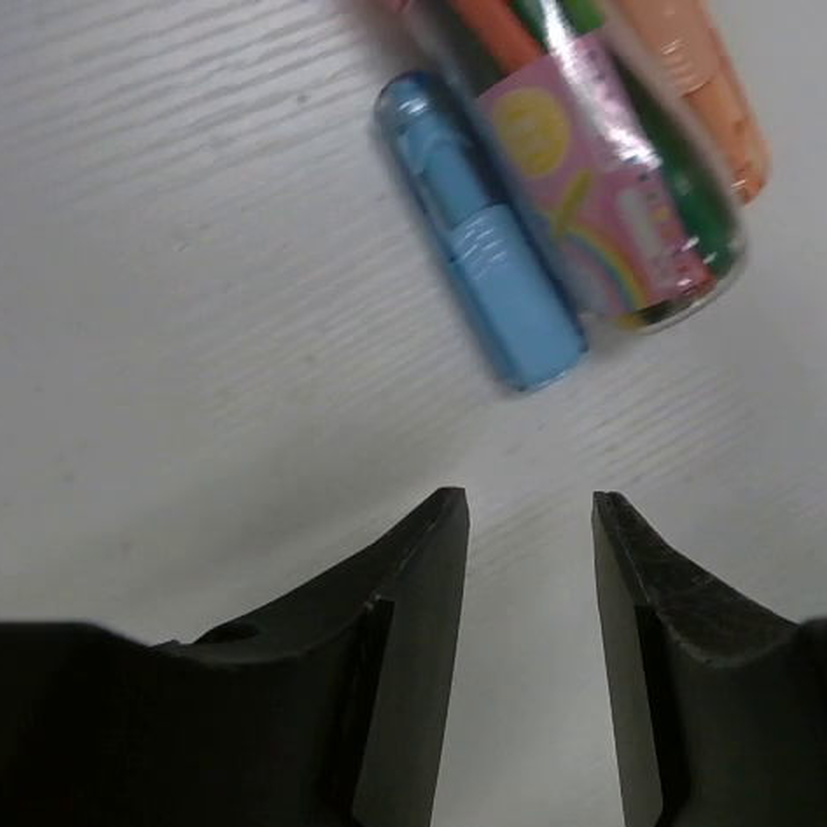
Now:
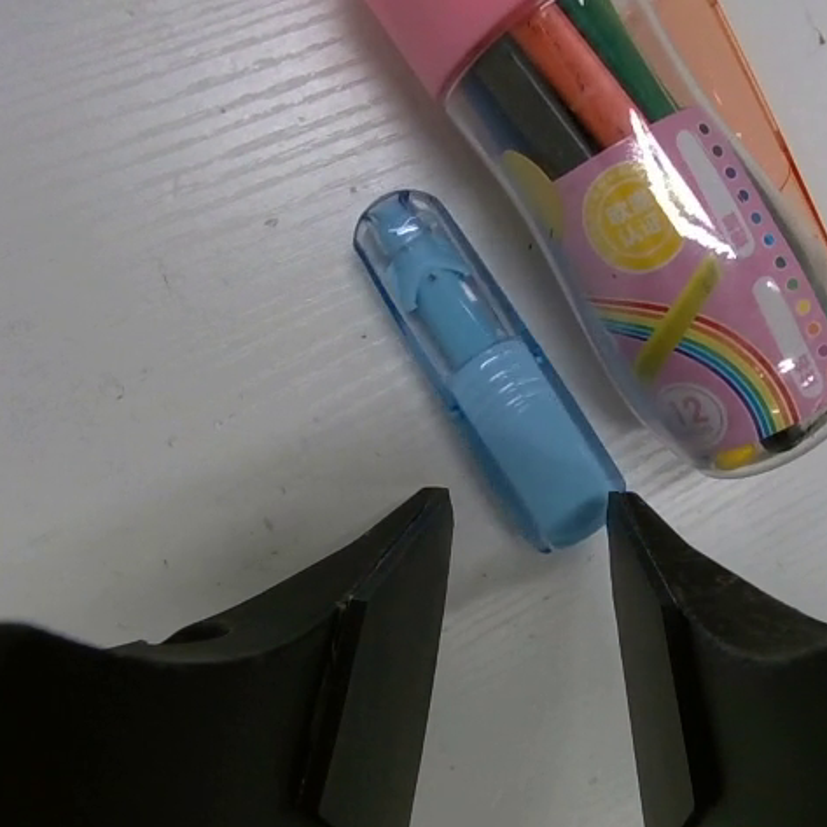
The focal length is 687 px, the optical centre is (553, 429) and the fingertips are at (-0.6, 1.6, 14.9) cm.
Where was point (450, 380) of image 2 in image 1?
[448, 236]
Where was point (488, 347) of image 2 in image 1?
[479, 209]
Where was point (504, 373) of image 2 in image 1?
[491, 231]
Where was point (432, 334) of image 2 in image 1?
[435, 196]
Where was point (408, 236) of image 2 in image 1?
[418, 111]
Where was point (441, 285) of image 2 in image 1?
[443, 155]
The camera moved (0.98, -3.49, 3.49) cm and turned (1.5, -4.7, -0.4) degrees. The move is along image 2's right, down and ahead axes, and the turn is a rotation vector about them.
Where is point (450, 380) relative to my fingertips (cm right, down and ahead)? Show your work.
Same point in image 1: (448, 236)
Lens distortion: small
Corrected for the turn = (448, 236) rotated by (-1.5, 4.7, 0.4) degrees = (507, 256)
Parallax in y = 256 - 380 = -124 px
Pixels from centre = 256 - 429 = -173 px
Depth = (focal length * move down - pixels from centre * move ahead) / parallax = (687 * (-3.49) - (-173) * 3.49) / (-124) = (-2397.63 - (-603.77)) / (-124) = -1793.86 / (-124) = 14.5 cm
Right of the camera = (x - centre x) * depth / focal length = (450 - 553) * 14.5 / 687 = -2.2 cm
Down from the camera = (y - centre y) * depth / focal length = (380 - 429) * 14.5 / 687 = -1.0 cm
Offset = (right, down, depth) - fingertips = (-2.2, -1.0, 14.5) - (-0.6, 1.6, 14.9) = (-1.6, -2.6, -0.4) cm
Between the fingers? no
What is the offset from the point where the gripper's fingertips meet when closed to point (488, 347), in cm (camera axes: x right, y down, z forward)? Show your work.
Same point in image 1: (479, 209)
Lens distortion: small
Corrected for the turn = (479, 209) rotated by (-1.5, 4.7, 0.4) degrees = (537, 229)
Parallax in y = 229 - 347 = -118 px
Pixels from centre = 229 - 429 = -200 px
Depth = (focal length * move down - pixels from centre * move ahead) / parallax = (687 * (-3.49) - (-200) * 3.49) / (-118) = (-2397.63 - (-698)) / (-118) = -1699.63 / (-118) = 14.4 cm
Right of the camera = (x - centre x) * depth / focal length = (488 - 553) * 14.4 / 687 = -1.4 cm
Down from the camera = (y - centre y) * depth / focal length = (347 - 429) * 14.4 / 687 = -1.7 cm
Offset = (right, down, depth) - fingertips = (-1.4, -1.7, 14.4) - (-0.6, 1.6, 14.9) = (-0.8, -3.3, -0.5) cm
Between the fingers? no
